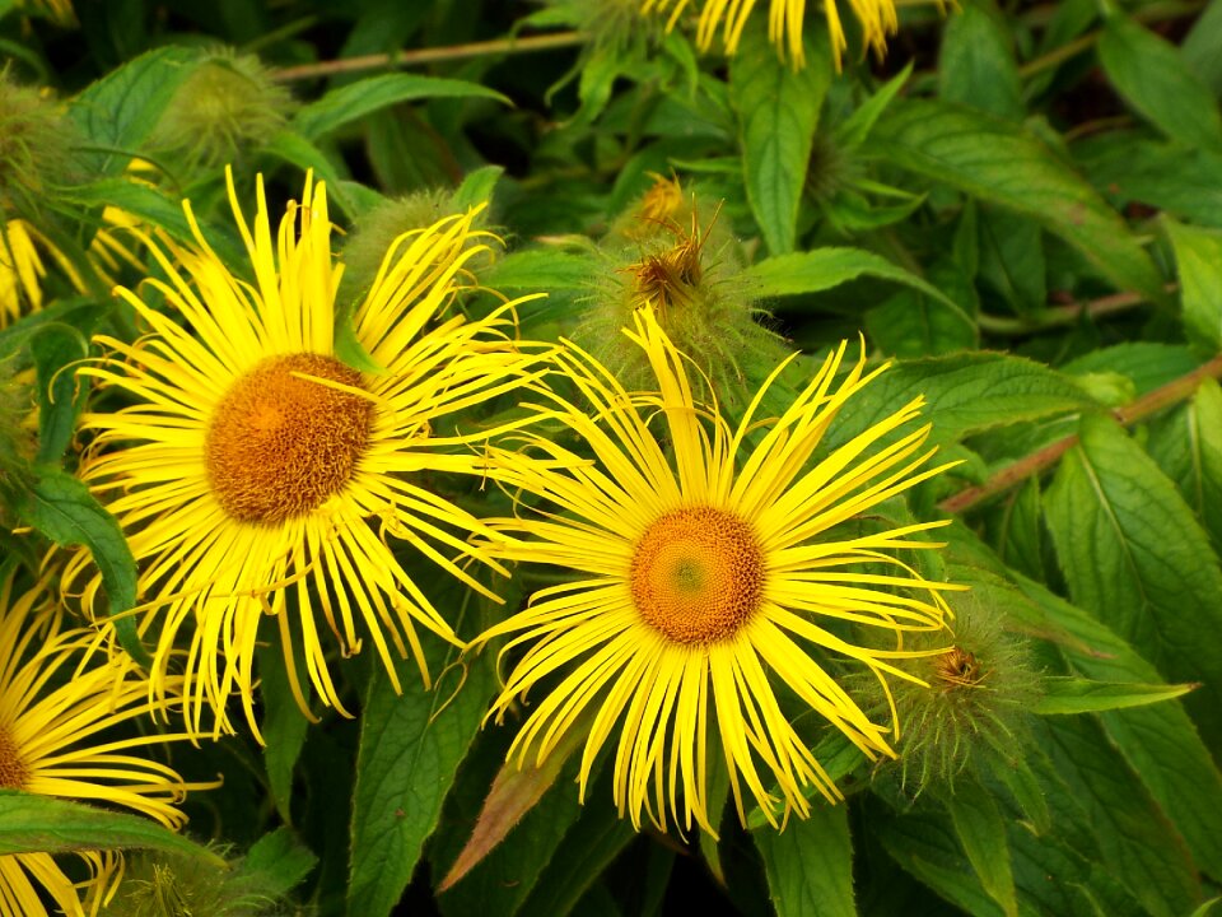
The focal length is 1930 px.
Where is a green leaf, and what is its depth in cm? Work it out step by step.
Pixel: (1013, 181)
Endpoints: (891, 107), (1161, 278)
Apparent size = sqrt((1161 - 891)^2 + (278 - 107)^2) = 320 px
Actual size ≈ 5.2 cm
Depth = focal length * actual size / apparent size = 1930 * 5.2 / 320 = 31.4 cm
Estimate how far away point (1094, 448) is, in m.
0.287
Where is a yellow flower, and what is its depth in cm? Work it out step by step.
Pixel: (292, 450)
Endpoints: (215, 729), (322, 186)
Apparent size = sqrt((322 - 215)^2 + (729 - 186)^2) = 553 px
Actual size ≈ 7.4 cm
Depth = focal length * actual size / apparent size = 1930 * 7.4 / 553 = 25.8 cm
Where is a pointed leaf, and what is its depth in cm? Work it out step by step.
Pixel: (1100, 696)
Endpoints: (1040, 698), (1195, 685)
Apparent size = sqrt((1195 - 1040)^2 + (698 - 685)^2) = 156 px
Actual size ≈ 1.9 cm
Depth = focal length * actual size / apparent size = 1930 * 1.9 / 156 = 23.5 cm
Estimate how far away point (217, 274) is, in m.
0.269
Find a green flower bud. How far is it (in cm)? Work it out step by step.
Pixel: (679, 298)
Endpoints: (620, 219), (750, 390)
Apparent size = sqrt((750 - 620)^2 + (390 - 219)^2) = 215 px
Actual size ≈ 2.7 cm
Depth = focal length * actual size / apparent size = 1930 * 2.7 / 215 = 24.2 cm
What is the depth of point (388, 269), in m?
0.266
